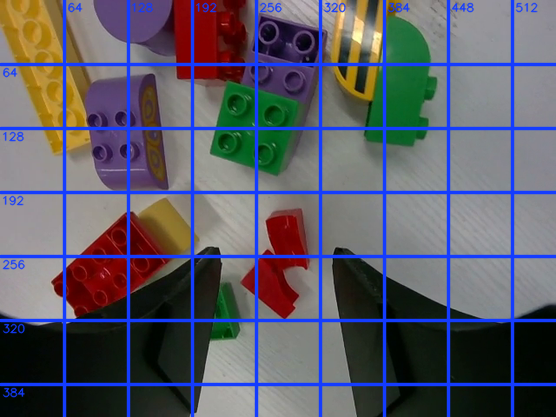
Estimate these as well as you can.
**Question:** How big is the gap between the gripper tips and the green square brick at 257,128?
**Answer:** 54 millimetres.

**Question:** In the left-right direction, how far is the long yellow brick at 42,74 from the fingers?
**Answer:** 126 millimetres to the left.

